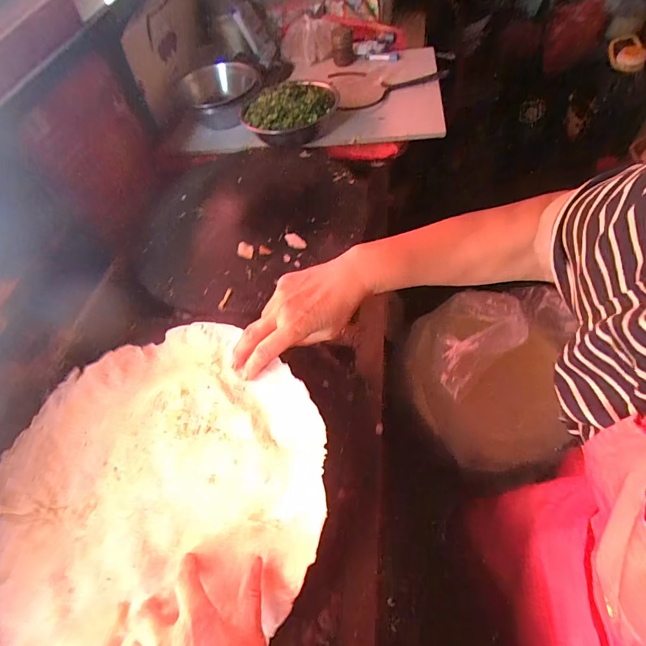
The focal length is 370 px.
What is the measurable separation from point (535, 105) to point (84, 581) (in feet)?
6.740

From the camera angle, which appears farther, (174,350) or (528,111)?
(528,111)

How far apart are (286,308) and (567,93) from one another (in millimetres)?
2007

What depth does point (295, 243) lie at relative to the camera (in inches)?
23.14

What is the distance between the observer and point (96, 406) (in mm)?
434

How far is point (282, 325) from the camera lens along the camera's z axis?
1.233ft

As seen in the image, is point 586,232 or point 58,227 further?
point 58,227

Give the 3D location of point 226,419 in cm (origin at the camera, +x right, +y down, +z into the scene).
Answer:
(-10.2, 10.1, 39.2)

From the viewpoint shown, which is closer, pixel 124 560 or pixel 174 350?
pixel 124 560

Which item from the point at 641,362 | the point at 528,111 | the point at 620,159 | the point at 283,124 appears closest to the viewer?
the point at 641,362

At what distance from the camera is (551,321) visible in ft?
2.489

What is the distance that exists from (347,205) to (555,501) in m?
0.509

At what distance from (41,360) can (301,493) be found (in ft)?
1.698

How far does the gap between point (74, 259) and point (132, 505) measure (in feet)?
1.435

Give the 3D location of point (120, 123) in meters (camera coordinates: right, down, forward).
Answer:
(-0.393, -0.387, 0.712)

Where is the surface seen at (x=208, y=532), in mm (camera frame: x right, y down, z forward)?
(-109, 199, 355)

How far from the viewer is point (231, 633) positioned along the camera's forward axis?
26.7 centimetres

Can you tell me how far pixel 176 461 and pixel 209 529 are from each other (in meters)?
0.075

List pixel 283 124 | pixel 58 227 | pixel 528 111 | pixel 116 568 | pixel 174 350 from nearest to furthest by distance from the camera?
pixel 116 568, pixel 174 350, pixel 58 227, pixel 283 124, pixel 528 111

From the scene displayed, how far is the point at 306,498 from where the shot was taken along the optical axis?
13.32 inches

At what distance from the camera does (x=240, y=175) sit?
683mm

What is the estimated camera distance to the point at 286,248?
585mm

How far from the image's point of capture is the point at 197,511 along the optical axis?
363 mm
